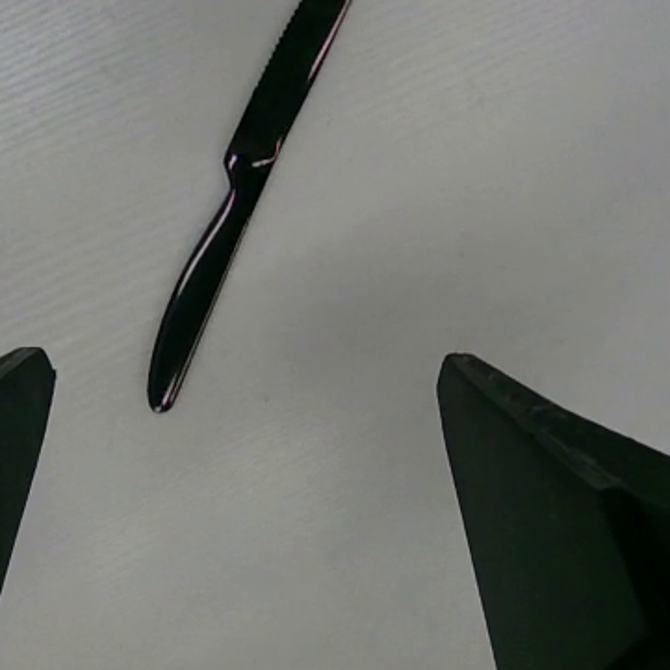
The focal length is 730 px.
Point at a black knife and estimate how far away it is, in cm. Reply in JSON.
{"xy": [305, 41], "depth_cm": 27.0}
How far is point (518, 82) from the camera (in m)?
0.28
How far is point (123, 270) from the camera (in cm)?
28.0
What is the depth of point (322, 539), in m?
0.31
